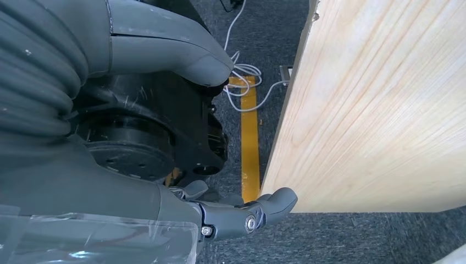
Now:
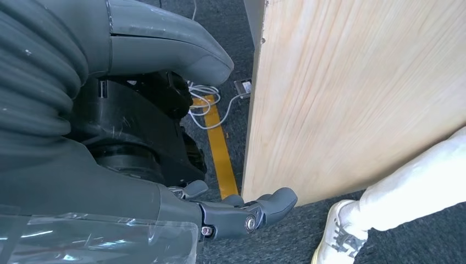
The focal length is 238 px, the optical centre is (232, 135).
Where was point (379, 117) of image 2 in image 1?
[449, 141]
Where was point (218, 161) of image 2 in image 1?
[246, 147]
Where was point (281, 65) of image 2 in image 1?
[334, 55]
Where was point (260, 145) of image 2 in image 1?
[290, 145]
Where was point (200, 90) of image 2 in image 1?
[242, 69]
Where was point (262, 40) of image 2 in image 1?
[315, 17]
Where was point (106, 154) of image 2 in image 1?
[115, 125]
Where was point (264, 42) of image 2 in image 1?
[316, 20]
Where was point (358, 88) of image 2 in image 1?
[432, 101]
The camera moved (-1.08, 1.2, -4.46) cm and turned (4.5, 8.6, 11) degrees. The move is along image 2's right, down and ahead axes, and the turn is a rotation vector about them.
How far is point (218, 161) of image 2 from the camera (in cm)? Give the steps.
Same point in image 1: (246, 147)
Lens distortion: small
Without the rotation = (246, 147) rotated by (-4.5, -8.6, -11) degrees = (214, 166)
Shift in y = 166 - 161 = 5 px, too small to triangulate
Depth by eye ~ 87.1 cm
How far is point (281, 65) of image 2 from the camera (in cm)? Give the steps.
Same point in image 1: (334, 55)
Lens distortion: small
Without the rotation = (334, 55) rotated by (-4.5, -8.6, -11) degrees = (278, 65)
Shift in x = 278 - 281 = -3 px, too small to triangulate
Depth by eye ~ 23.9 cm
